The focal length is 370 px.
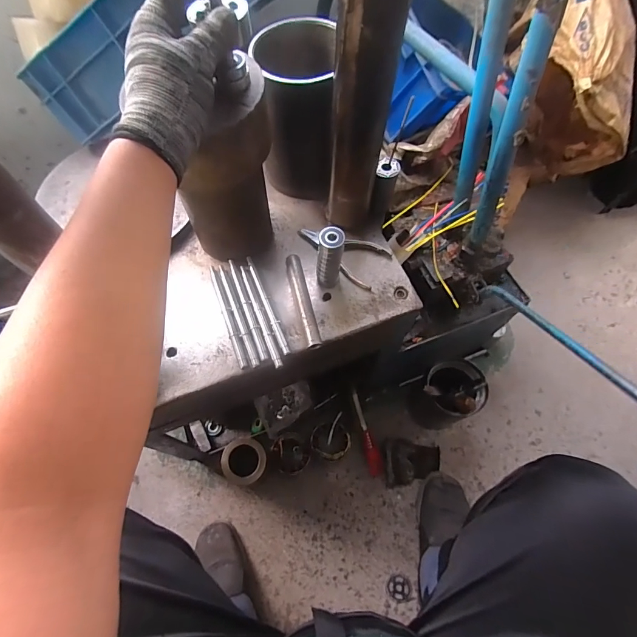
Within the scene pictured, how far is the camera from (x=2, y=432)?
0.169 m

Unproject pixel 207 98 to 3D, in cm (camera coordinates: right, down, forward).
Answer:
(-8.9, -17.5, 29.4)

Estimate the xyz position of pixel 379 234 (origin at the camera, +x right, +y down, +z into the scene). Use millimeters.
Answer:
(91, -126, 571)

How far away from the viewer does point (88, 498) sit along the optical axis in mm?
192

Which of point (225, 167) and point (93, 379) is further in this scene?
point (225, 167)

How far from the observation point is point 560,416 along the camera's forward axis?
903mm

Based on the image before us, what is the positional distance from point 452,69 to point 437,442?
71.9 cm

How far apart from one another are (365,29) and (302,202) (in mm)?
280

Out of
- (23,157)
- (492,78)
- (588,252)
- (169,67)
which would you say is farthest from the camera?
(588,252)

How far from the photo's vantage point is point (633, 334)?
99.5 cm

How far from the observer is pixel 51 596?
159 millimetres

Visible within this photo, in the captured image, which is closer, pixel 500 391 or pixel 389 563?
pixel 389 563

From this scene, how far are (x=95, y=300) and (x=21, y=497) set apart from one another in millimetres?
109

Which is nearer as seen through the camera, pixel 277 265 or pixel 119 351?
pixel 119 351

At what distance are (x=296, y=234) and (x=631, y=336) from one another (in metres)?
0.950

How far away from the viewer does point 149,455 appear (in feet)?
2.670

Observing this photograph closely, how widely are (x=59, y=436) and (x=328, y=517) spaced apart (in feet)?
2.380

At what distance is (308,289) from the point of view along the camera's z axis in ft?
1.730

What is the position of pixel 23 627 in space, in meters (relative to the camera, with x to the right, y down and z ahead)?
(-0.127, 0.133, 0.147)

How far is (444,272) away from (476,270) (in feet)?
0.188

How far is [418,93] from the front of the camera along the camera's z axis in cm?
68.2

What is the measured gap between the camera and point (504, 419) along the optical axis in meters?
0.888

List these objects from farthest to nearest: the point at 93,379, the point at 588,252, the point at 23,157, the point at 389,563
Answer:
the point at 588,252 > the point at 23,157 > the point at 389,563 > the point at 93,379
